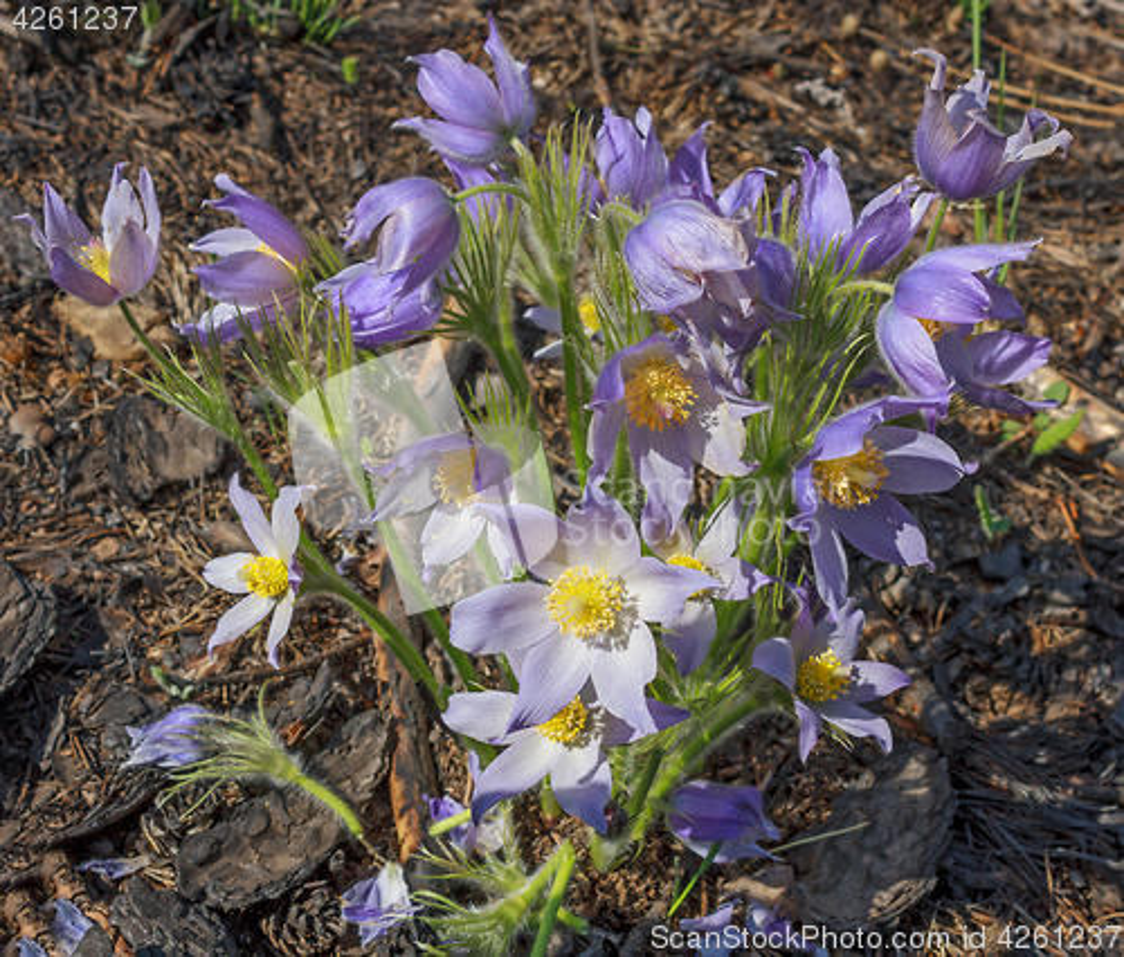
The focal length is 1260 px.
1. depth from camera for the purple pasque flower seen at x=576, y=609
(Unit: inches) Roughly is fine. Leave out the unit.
12
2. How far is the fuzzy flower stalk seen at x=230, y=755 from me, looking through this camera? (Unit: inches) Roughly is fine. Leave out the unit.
14
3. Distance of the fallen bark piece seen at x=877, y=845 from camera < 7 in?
nope
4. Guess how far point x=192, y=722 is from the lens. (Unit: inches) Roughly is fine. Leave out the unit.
15
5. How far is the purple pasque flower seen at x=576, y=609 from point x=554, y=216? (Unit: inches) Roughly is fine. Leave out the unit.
4
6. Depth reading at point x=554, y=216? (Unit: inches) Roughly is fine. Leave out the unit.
13
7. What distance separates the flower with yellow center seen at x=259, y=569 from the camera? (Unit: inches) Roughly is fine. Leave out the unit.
13
